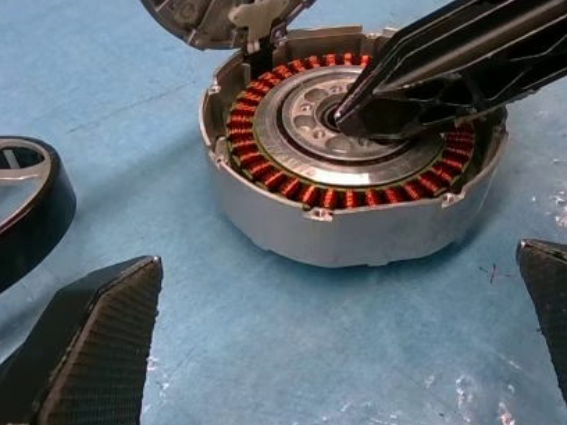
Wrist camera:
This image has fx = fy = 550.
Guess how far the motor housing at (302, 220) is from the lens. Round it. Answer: Close to 15 centimetres.
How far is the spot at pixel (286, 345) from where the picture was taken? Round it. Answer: The depth is 15 centimetres.
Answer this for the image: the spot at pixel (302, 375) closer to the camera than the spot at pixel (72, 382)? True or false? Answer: False.
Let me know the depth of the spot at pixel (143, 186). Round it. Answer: Its depth is about 19 centimetres.
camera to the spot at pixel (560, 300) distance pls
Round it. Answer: About 9 centimetres.
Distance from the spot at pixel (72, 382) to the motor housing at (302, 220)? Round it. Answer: Just about 8 centimetres.
